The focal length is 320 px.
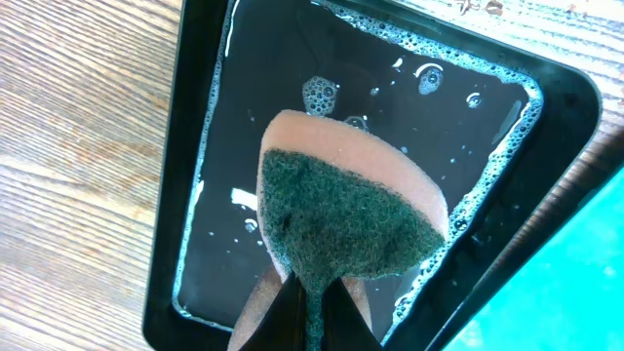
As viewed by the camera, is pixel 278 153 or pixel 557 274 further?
pixel 557 274

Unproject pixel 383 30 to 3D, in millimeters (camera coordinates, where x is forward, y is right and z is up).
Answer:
(163, 36, 75)

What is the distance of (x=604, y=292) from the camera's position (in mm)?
215

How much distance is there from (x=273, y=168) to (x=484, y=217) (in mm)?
166

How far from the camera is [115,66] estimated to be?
0.191 metres

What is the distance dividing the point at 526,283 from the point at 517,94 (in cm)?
13.4

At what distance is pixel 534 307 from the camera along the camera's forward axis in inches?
8.90

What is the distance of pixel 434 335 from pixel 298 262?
7.63 inches

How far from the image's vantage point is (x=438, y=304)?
224mm

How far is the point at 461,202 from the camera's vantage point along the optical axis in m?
0.197

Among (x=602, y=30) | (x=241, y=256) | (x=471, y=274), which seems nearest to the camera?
(x=602, y=30)

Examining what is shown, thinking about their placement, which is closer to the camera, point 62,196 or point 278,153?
point 278,153

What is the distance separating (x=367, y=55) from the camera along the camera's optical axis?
169 millimetres

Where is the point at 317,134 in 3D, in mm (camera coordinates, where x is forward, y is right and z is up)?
(88, 1, 12)

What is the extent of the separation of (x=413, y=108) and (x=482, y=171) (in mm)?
57

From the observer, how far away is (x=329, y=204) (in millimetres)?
83

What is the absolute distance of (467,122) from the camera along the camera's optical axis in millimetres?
176

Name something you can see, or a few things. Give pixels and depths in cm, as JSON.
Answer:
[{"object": "green-and-pink sponge", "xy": [340, 211], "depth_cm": 8.3}, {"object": "black tray", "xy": [185, 146], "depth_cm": 19.2}]
